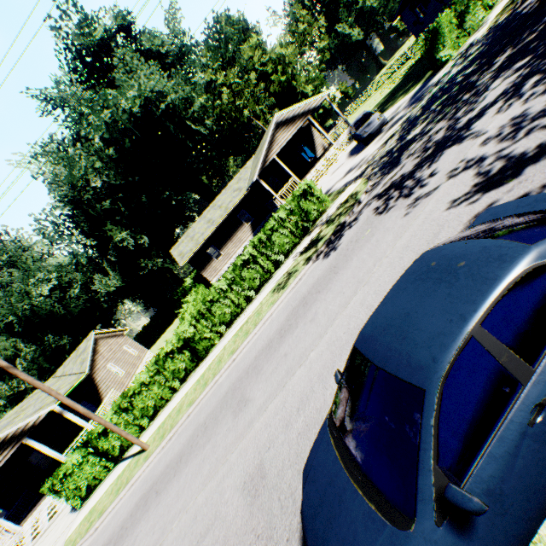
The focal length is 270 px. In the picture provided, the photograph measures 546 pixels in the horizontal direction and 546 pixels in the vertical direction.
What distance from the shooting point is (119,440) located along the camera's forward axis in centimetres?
1379

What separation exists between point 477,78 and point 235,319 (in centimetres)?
1531

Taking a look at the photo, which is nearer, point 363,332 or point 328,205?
point 363,332

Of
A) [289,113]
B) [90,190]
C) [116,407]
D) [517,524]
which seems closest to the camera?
[517,524]

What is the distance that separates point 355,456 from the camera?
2.84m

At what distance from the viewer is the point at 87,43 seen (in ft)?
129

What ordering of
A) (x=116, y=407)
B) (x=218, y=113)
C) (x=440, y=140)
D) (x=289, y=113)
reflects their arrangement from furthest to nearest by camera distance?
(x=218, y=113)
(x=289, y=113)
(x=116, y=407)
(x=440, y=140)

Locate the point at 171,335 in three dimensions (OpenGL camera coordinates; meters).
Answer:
(-13.01, -8.00, -34.84)

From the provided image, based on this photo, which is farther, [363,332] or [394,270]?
[394,270]

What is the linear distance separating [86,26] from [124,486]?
184 feet

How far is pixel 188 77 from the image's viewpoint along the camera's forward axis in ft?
153

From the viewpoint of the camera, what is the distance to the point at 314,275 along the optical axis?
1047cm

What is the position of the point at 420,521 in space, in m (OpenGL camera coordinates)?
(1.09, -1.85, -2.03)

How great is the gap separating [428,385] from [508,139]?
24.2ft

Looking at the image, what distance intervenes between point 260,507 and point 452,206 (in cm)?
751

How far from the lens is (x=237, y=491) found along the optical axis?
18.5 ft

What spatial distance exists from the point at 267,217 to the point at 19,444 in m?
26.0

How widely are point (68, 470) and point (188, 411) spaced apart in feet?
27.8

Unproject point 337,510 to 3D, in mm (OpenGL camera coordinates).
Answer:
(632, -2332, -2680)

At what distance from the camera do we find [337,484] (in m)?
2.84

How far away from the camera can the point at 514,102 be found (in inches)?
294

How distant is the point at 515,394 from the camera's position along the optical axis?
2.11m

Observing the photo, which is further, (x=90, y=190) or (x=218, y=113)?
(x=218, y=113)
